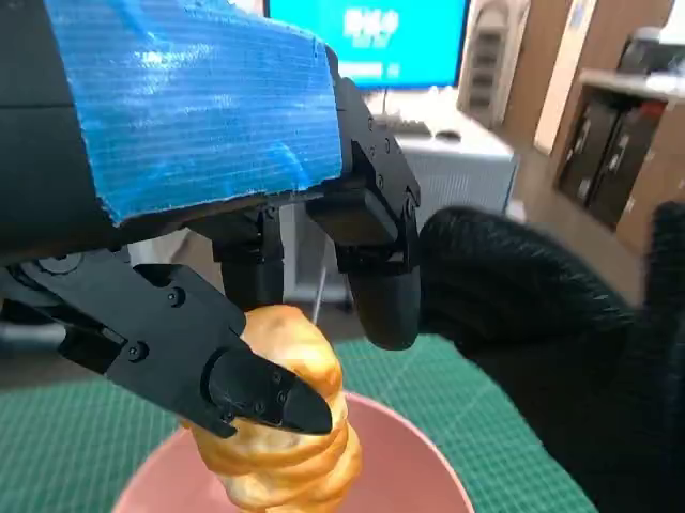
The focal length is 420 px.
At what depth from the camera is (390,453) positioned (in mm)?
285

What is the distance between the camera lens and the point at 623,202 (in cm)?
252.4

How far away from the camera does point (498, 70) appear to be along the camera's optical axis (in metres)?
4.197

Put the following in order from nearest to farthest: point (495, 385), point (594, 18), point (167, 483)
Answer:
point (167, 483) < point (495, 385) < point (594, 18)

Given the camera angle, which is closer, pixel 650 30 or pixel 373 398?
pixel 373 398

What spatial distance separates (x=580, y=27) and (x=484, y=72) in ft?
3.815

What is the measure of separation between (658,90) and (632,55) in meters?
0.419

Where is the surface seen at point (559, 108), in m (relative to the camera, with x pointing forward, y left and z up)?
(3.448, -1.806, 1.250)

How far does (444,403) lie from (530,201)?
3002 millimetres

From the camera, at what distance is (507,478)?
13.88 inches

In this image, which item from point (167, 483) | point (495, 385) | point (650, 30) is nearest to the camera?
point (167, 483)

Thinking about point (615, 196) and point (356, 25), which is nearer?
point (356, 25)

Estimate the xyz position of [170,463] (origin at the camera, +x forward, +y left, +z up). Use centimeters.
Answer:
(24.9, 10.2, -12.2)

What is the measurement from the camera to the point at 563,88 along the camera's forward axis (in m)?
3.362

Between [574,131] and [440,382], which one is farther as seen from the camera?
[574,131]

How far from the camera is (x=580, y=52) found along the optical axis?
3096 mm

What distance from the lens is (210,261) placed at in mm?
2016

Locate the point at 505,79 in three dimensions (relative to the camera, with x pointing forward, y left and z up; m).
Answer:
(4.219, -1.665, 1.820)

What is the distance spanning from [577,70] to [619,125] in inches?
33.98

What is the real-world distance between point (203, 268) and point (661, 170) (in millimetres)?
2445

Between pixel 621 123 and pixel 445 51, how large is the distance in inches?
74.76

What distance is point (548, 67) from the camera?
3.579 meters

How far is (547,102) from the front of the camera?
3.597m
